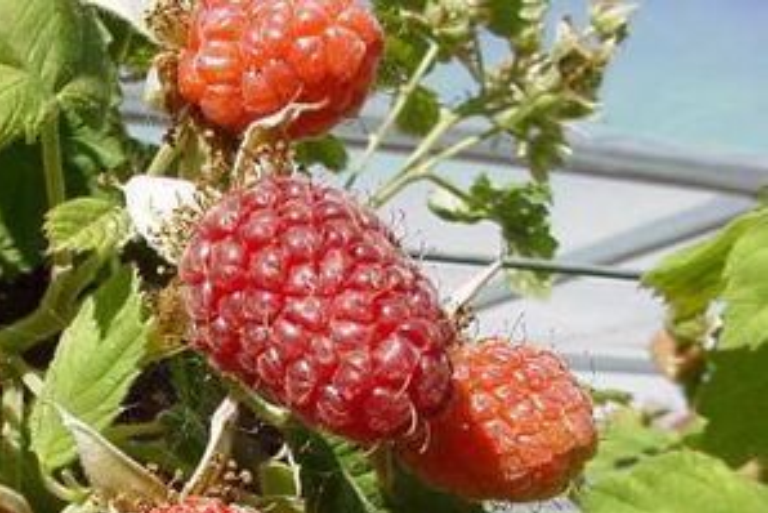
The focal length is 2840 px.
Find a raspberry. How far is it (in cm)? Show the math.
Pixel: (318, 310)
Edges: (207, 215), (439, 408)
Size in the image = √((439 − 207)² + (408 − 215)²) = 302 px
Real size ≈ 3.1 cm
Distance = focal length × real size ÷ size in the image = 2840 × 3.1 ÷ 302 = 29.2 cm
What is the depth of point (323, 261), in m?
0.288
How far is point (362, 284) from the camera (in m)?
0.287
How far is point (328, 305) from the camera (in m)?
0.287
